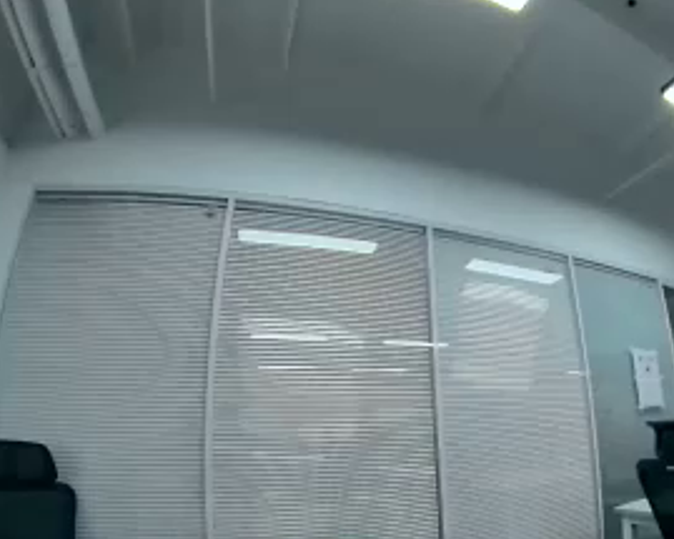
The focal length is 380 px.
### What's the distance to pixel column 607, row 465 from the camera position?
Approx. 1.77 meters.

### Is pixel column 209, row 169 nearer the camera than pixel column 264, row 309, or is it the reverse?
Pixel column 264, row 309.

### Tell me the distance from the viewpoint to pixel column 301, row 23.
Approx. 2.54 meters.

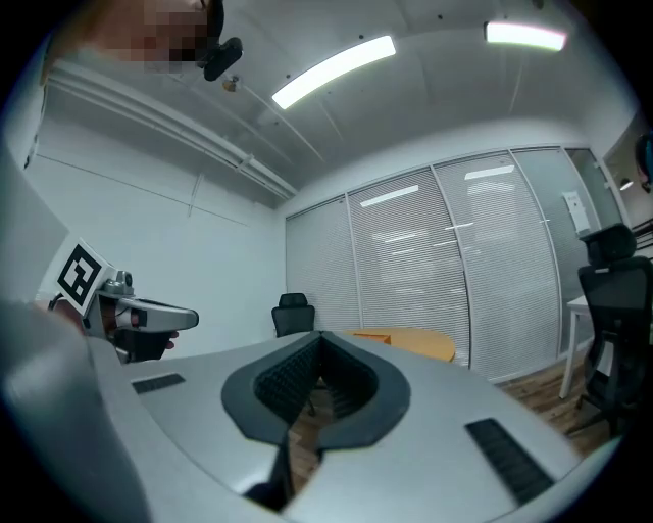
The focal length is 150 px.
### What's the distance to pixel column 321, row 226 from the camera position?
Approx. 2.11 meters.

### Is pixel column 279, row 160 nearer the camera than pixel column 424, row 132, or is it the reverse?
Pixel column 424, row 132.

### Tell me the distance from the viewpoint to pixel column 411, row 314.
Approx. 1.36 meters.

